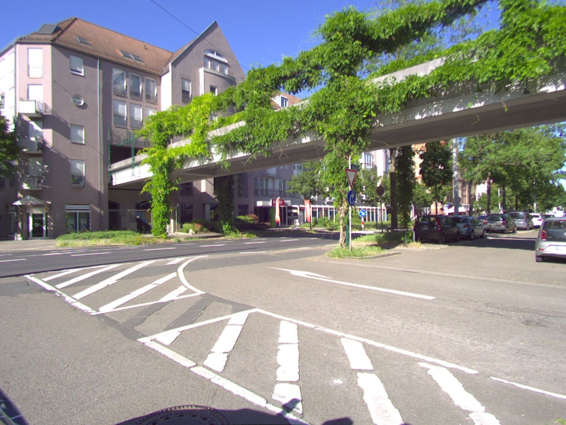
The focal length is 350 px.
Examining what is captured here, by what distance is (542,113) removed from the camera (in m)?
13.1

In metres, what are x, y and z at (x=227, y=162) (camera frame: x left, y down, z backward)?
(3.15, -2.78, -19.84)

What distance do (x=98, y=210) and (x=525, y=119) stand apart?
2980cm

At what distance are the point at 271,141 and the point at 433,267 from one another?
9.21 metres

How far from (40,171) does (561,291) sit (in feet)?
105

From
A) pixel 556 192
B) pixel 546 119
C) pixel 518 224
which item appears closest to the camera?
pixel 546 119

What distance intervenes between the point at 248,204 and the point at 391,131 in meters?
25.1

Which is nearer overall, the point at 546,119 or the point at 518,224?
the point at 546,119

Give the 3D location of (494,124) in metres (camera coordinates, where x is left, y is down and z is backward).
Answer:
(-8.16, -3.32, -14.07)

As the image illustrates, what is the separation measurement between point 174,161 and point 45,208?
40.7 feet

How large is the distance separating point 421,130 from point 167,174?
1557cm

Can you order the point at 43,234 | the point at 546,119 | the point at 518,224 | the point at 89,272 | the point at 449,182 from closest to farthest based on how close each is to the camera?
the point at 89,272 < the point at 546,119 < the point at 449,182 < the point at 43,234 < the point at 518,224

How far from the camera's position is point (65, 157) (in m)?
27.9

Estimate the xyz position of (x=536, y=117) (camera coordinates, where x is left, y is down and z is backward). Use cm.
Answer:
(-911, -334, -1317)

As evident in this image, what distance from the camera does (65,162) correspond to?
27876 mm

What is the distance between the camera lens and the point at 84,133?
28988 mm

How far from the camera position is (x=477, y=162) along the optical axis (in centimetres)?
3587

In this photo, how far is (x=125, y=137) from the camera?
31.5 metres

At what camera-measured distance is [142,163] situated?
2285 centimetres

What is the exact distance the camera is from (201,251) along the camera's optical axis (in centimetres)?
1502

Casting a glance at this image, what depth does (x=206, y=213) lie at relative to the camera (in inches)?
1371

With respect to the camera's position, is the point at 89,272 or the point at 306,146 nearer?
the point at 89,272

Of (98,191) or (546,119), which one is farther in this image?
(98,191)
